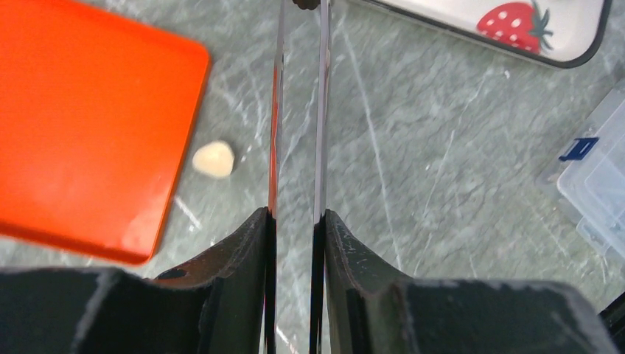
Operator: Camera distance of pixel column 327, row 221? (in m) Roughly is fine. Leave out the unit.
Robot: 0.12
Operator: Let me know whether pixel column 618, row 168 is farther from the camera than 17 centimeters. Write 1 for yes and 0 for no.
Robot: 1
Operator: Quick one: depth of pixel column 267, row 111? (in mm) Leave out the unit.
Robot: 295
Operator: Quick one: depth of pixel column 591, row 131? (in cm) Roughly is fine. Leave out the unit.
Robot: 31
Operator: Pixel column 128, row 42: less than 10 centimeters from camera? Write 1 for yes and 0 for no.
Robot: 0
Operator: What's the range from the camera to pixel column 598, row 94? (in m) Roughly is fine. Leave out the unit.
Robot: 0.34
